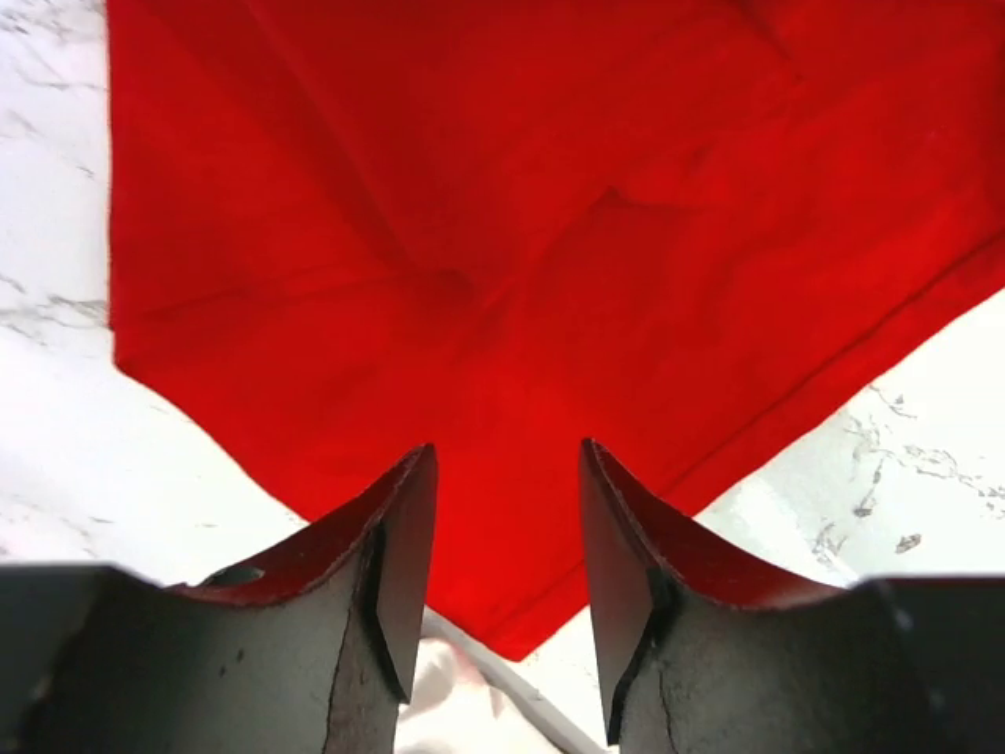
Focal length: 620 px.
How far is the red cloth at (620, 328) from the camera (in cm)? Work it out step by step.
Physical span: about 26.9 cm
Endpoints: (115, 328), (939, 328)
Span in the image = 939 - 115 = 824 px
Depth = focal length * physical span / span in the image = 620 * 26.9 / 824 = 20.2 cm
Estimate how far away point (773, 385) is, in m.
0.204
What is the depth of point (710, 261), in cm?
18.5
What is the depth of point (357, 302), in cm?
19.9
